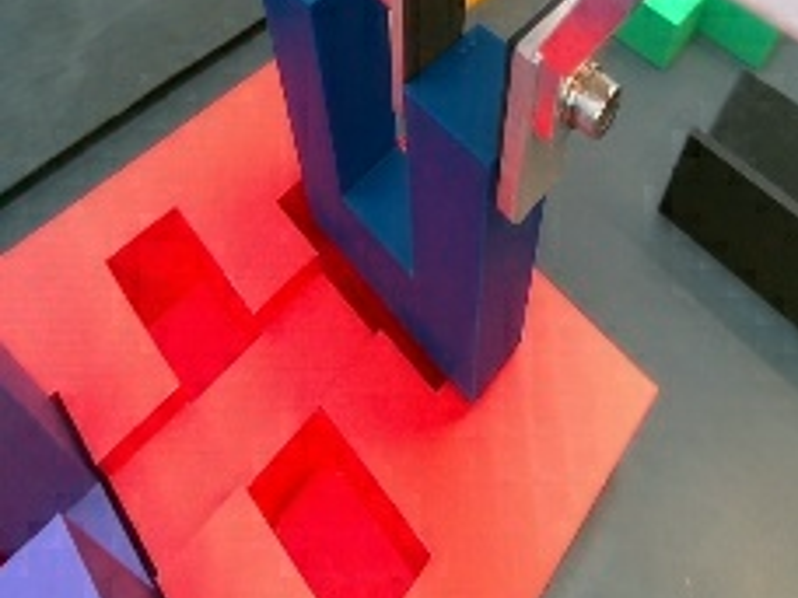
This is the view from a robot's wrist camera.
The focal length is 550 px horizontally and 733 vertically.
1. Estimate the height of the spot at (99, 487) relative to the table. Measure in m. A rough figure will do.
~0.04m
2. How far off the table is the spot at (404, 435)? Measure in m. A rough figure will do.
~0.05m
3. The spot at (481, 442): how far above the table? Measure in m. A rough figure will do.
~0.05m
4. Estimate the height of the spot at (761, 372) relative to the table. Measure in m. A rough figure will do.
~0.00m
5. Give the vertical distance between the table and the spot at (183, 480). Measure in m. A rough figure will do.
~0.04m
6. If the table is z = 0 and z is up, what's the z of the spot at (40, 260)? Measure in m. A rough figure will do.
~0.05m
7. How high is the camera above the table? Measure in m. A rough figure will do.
~0.25m
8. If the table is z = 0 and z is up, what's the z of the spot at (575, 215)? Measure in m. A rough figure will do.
~0.00m
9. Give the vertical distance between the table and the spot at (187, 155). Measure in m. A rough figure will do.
~0.05m
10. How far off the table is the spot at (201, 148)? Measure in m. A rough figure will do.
~0.05m
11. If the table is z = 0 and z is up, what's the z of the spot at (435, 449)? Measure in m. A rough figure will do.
~0.05m
